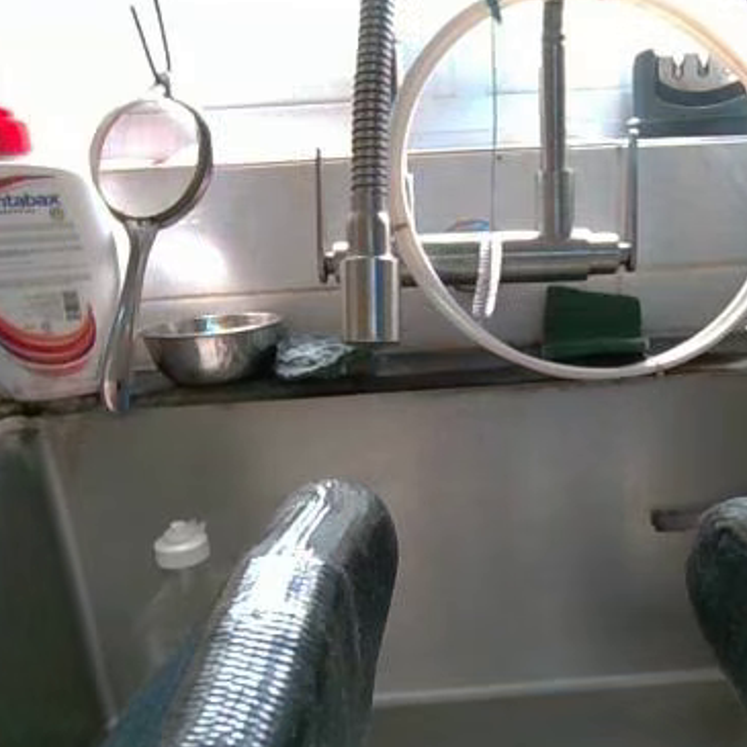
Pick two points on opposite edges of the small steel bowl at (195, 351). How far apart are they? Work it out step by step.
Actual size ≈ 7.2 cm
Opposite edges: (151, 356), (278, 344)
Apparent size = √((278 - 151)² + (356 - 344)²) = 128 px
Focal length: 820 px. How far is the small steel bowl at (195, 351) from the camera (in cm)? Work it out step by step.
Distance = focal length × actual size / apparent size = 820 × 7.2 / 128 = 46.1 cm
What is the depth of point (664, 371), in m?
0.489
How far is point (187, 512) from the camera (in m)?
0.501
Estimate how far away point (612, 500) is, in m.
0.518
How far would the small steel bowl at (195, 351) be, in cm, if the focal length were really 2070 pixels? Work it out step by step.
Distance = focal length × actual size / apparent size = 2070 × 7.2 / 128 = 116.4 cm
